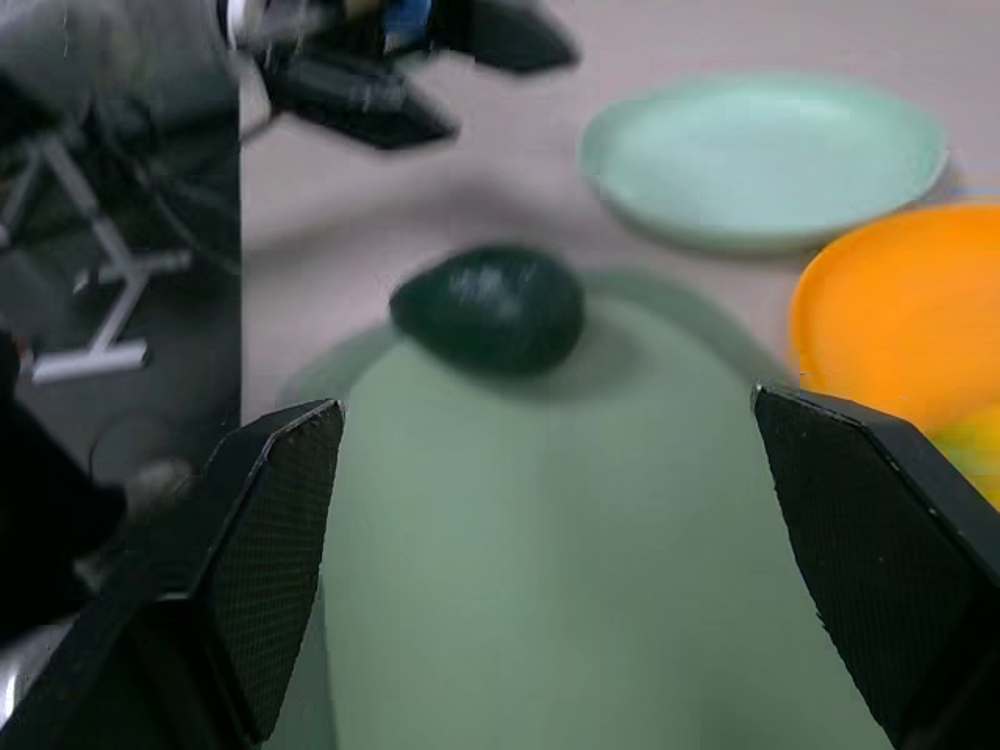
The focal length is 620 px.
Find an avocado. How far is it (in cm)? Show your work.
Pixel: (488, 307)
Edges: (389, 310), (585, 310)
Size in pixels = 585 - 389 = 196 px
Physical size ≈ 7.9 cm
Distance = focal length × physical size / size in pixels = 620 × 7.9 / 196 = 25.0 cm
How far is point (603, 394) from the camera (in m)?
0.237
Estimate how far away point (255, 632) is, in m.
0.067
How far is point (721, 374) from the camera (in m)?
0.233
